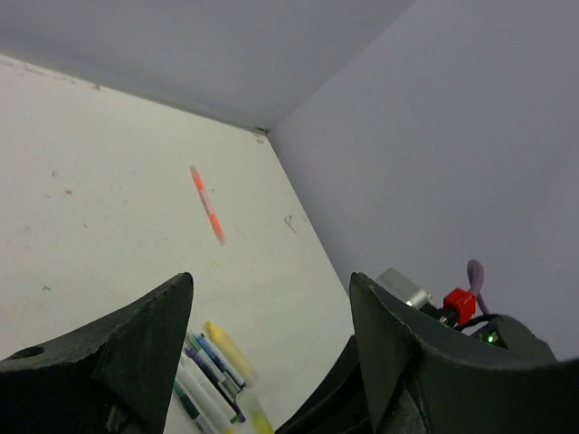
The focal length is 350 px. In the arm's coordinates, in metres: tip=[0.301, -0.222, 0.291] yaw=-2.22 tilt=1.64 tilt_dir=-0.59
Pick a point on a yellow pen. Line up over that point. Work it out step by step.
Yellow pen: pixel (220, 338)
Spot straight below the gripper: (35, 432)
Gap right in the picture ~ 0.158 m
Gap up in the picture ~ 0.140 m
Picture right, in the arm's axes = (cos(yaw), sin(yaw)) = (cos(-2.22), sin(-2.22)) = (-0.605, -0.797)
Picture up, in the arm's axes = (-sin(yaw), cos(yaw)) = (0.797, -0.605)
Move = gap right * picture right + gap up * picture up = 0.158 * (-0.605, -0.797) + 0.140 * (0.797, -0.605) = (0.016, -0.211) m
Target = tip + move = (0.301, -0.222) + (0.016, -0.211) = (0.317, -0.433) m
Length of the move = sqrt(0.016**2 + (-0.211)**2) = 0.212 m
Lined up before moving (within 0.02 m)? 0.212 >= 0.02, so no
